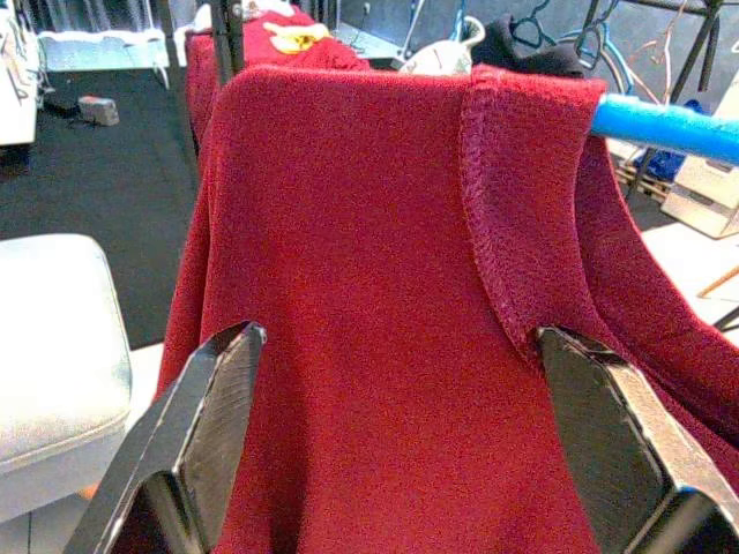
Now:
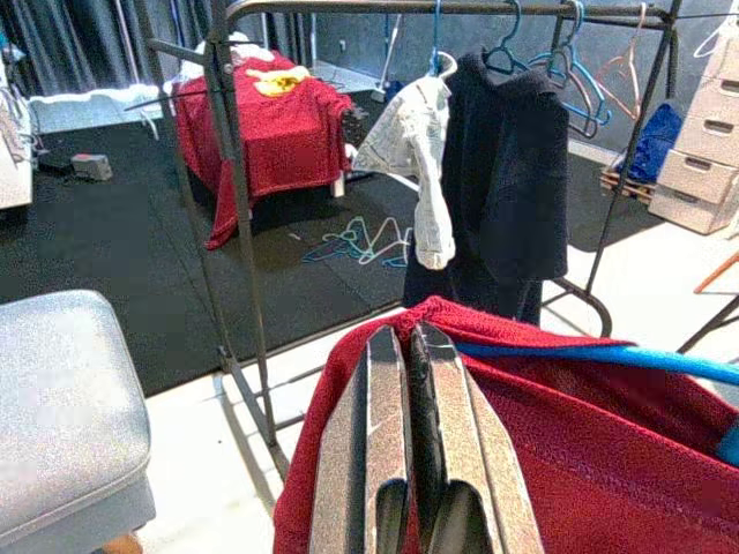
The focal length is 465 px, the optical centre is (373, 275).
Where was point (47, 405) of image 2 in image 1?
[30, 348]
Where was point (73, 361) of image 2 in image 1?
[60, 306]
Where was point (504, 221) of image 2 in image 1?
hidden
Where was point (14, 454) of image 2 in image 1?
out of view
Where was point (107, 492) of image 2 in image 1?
[84, 440]
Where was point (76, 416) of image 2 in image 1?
[59, 361]
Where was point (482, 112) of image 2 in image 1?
hidden
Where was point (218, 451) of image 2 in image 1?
hidden
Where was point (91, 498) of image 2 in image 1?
[68, 444]
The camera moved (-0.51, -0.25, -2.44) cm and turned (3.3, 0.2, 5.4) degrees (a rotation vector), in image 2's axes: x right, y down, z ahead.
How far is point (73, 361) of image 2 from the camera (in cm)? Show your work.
Match in image 1: (60, 306)
Lens distortion: small
Corrected for the turn = (60, 306) rotated by (-3.3, -0.2, -5.4) degrees = (61, 363)
Parallax in x = 61 - 73 = -12 px
Pixels from centre = 61 - 373 = -312 px
Depth = (focal length · move right - pixels from centre · move ahead) / parallax = (465 · (-0.51) - (-312) · (-2.44)) / (-12) = (-237.15 - 761.28) / (-12) = -998.43 / (-12) = 83.2 cm
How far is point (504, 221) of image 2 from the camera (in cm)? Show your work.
Match in image 1: hidden, so can't triangulate
Depth ≈ 79.5 cm
